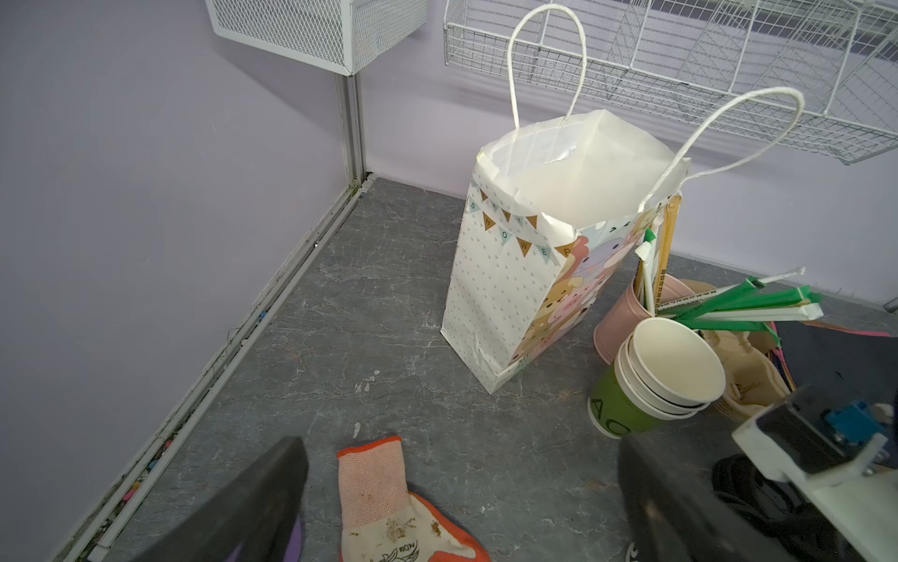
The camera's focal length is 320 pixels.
Q: how far is the gift bag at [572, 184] away from the gripper tips
Round it. Tell me briefly.
A: Around 41 centimeters, I'd say.
Q: In a straight line, how far is the orange-and-white glove from the fingertips? Round it. Tell me briefly.
A: About 27 centimeters.
